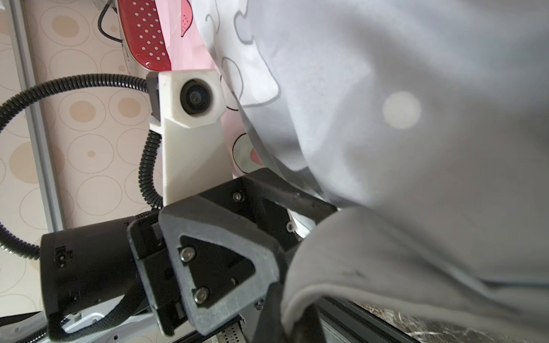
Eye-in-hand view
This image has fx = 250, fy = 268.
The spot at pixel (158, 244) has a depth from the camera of 0.16 meters.
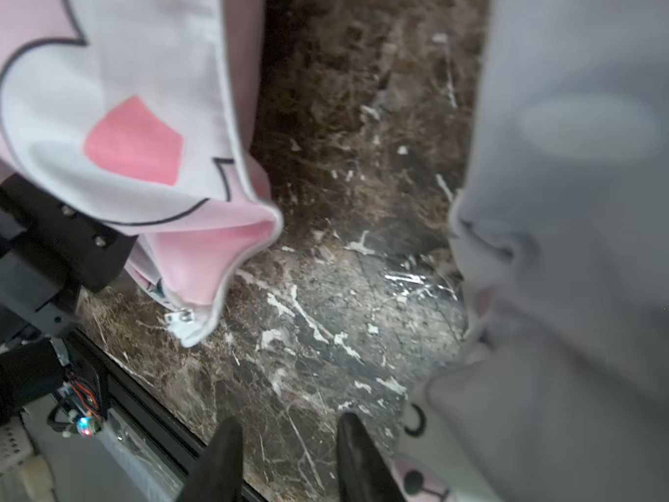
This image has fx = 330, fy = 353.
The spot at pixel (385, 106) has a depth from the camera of 0.13 meters.
